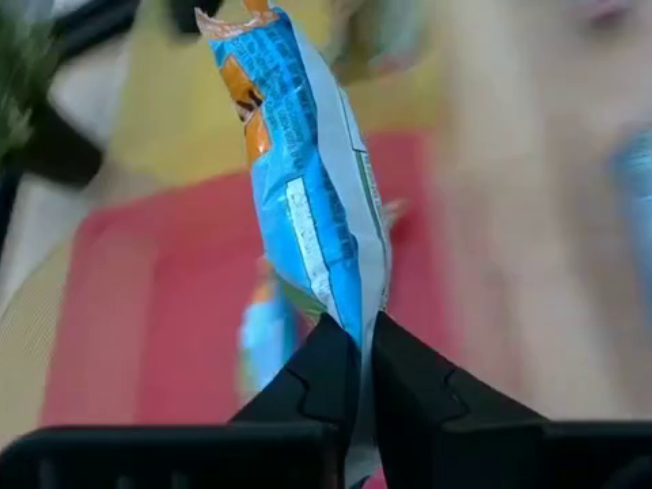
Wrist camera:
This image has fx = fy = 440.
- The spot at (75, 67) or the blue-wrapped granola bar at pixel (304, 162), which one's closer? Answer in a sentence.
- The blue-wrapped granola bar at pixel (304, 162) is in front.
- i need the depth for the spot at (88, 363)
Answer in a sentence.
- I'd say 285 mm.
